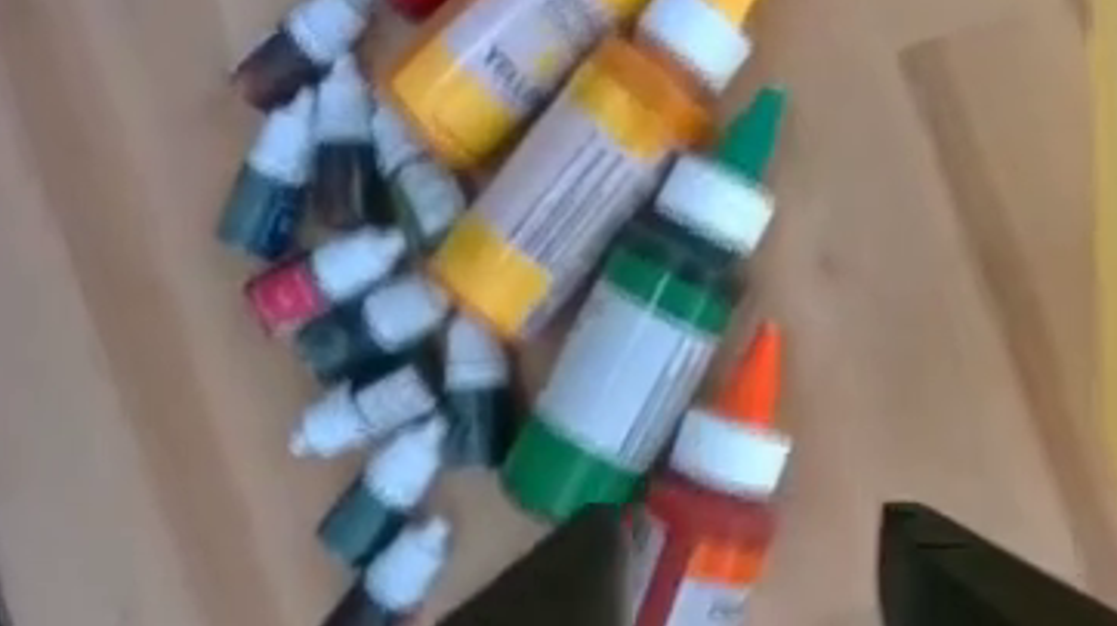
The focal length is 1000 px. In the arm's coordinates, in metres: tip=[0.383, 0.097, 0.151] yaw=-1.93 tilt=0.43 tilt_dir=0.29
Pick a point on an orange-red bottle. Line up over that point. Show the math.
Orange-red bottle: at (698, 562)
Where the gripper would land: (876, 441)
Offset right in the image ≈ -0.040 m
Offset up in the image ≈ -0.028 m
Image right, in the arm's axes = (cos(yaw), sin(yaw)) = (cos(-1.93), sin(-1.93)) = (-0.352, -0.936)
Image up, in the arm's axes = (-sin(yaw), cos(yaw)) = (0.936, -0.352)
Move = offset right · image right + offset up · image up = -0.040 · (-0.352, -0.936) + (-0.028) · (0.936, -0.352) = (-0.012, 0.047) m
Goal = tip + move = (0.383, 0.097) + (-0.012, 0.047) = (0.371, 0.144) m
Length of the move = √((-0.012)² + 0.047²) = 0.049 m
Already lined up (within 0.02 m)? 0.049 ≥ 0.02, so no
